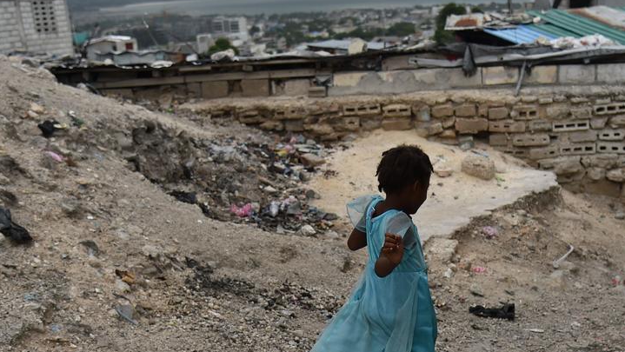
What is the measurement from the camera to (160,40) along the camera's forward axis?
37653mm

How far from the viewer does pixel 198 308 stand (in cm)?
422

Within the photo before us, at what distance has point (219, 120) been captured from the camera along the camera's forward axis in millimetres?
8969

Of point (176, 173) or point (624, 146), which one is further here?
point (624, 146)

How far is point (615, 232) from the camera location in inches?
302

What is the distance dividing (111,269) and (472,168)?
431cm

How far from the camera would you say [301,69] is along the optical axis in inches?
362

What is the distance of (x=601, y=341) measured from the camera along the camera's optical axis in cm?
466

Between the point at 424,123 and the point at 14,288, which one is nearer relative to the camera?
the point at 14,288

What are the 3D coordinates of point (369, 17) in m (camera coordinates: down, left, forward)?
(-15.15, -5.47, 76.31)

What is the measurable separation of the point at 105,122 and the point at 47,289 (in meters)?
2.84

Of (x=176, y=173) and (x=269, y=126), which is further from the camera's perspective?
(x=269, y=126)

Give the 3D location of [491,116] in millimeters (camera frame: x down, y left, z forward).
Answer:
(-654, -1975, 8627)

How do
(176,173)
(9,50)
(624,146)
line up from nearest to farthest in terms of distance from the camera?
1. (176,173)
2. (624,146)
3. (9,50)

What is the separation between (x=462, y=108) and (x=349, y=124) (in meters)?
1.27

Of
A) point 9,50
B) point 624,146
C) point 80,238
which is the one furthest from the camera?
point 9,50

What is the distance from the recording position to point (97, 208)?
491cm

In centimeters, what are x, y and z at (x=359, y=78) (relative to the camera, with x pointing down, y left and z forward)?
(-110, -54, 900)

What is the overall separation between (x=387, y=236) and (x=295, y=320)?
1.95 meters

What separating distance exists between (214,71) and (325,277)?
4.64 meters

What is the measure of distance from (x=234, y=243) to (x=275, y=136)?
377cm

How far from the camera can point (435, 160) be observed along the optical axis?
794 centimetres

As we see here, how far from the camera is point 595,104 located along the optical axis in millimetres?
8427
